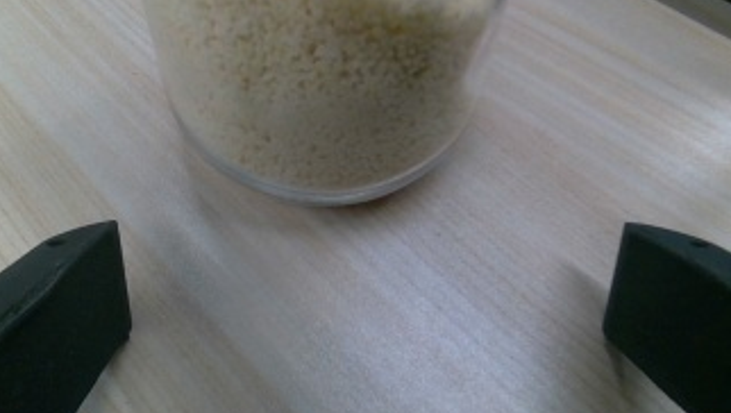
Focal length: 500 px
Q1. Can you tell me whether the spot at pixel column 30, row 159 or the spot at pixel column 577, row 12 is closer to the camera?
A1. spot at pixel column 30, row 159

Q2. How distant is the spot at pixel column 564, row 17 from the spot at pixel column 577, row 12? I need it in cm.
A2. 0.6

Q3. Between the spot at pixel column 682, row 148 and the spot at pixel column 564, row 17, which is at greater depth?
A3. spot at pixel column 564, row 17

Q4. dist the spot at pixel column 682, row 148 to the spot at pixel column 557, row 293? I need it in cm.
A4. 6.6

